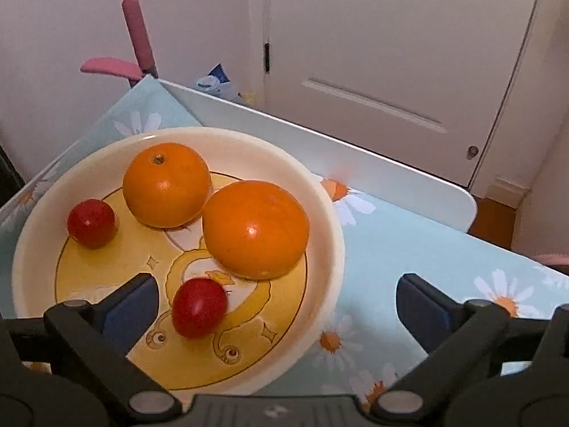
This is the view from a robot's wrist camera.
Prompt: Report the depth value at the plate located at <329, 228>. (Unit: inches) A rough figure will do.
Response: 10 inches

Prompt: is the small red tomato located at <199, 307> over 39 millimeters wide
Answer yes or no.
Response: no

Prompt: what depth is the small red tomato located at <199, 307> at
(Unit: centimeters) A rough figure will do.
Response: 21 centimeters

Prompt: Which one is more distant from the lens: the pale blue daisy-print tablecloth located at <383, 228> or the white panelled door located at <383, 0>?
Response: the white panelled door

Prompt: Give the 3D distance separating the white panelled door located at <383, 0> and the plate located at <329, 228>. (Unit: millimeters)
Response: 999 millimeters

